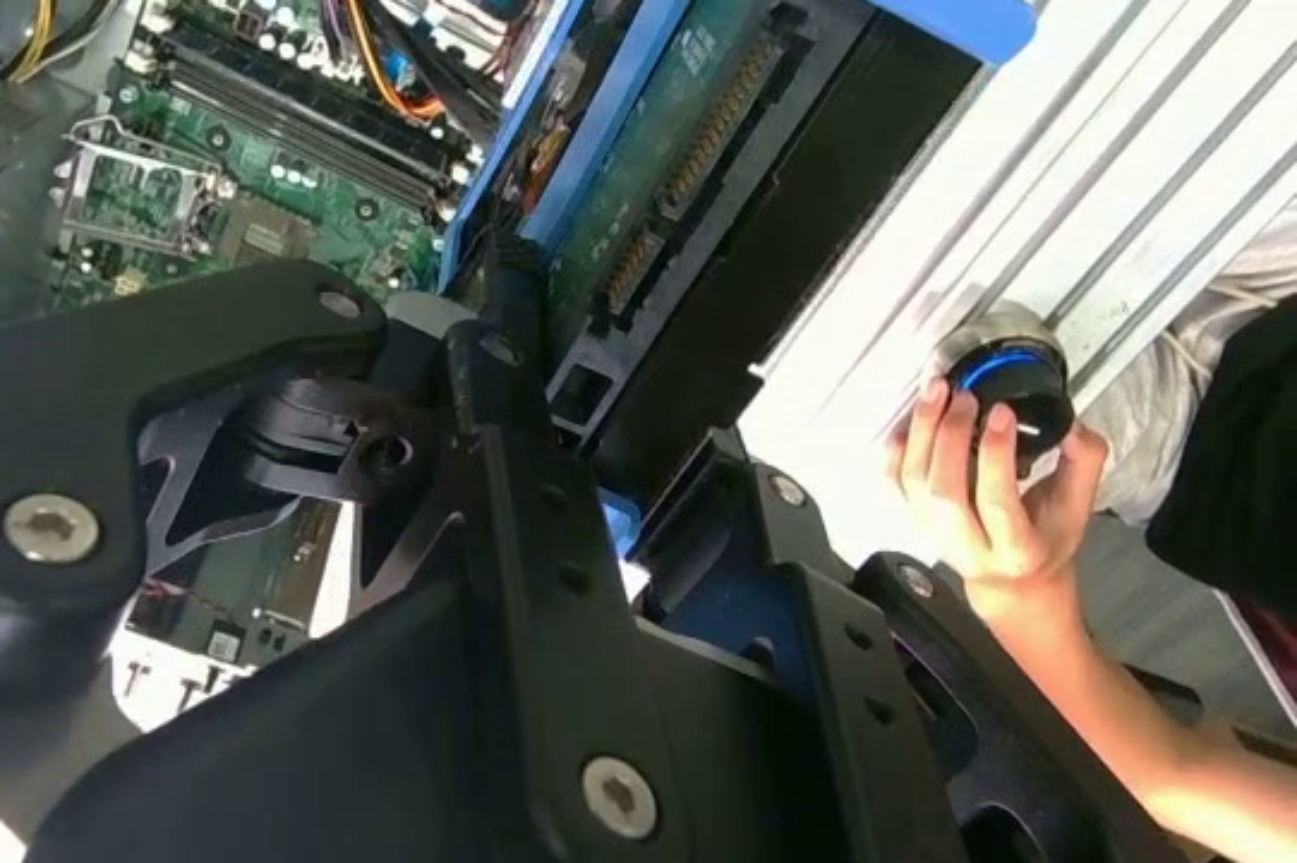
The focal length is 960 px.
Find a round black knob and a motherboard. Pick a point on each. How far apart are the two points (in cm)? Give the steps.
Round black knob: at (1012, 391), depth ≈ 47.3 cm
Motherboard: at (216, 176), depth ≈ 44.6 cm
Difference across the image ≈ 40.2 cm
Depth difference = 47.3 - 44.6 = 2.7 cm
Distance = sqrt(difference across the image^2 + depth difference^2) = sqrt(40.2^2 + 2.7^2) = 40.3 cm
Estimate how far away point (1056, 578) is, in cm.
54.7
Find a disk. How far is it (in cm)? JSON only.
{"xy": [686, 149], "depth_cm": 11.4}
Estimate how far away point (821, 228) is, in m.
0.114
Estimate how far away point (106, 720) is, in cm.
6.6
